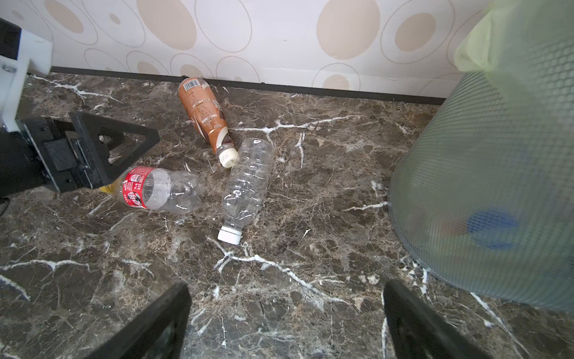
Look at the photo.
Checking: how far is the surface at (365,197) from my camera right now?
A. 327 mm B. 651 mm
A
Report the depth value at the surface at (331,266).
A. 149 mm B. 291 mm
B
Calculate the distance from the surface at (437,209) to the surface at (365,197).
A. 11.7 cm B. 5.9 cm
A
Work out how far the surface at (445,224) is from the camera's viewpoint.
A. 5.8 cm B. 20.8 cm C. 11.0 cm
B
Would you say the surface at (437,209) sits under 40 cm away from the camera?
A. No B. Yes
B
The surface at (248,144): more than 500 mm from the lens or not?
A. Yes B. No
B
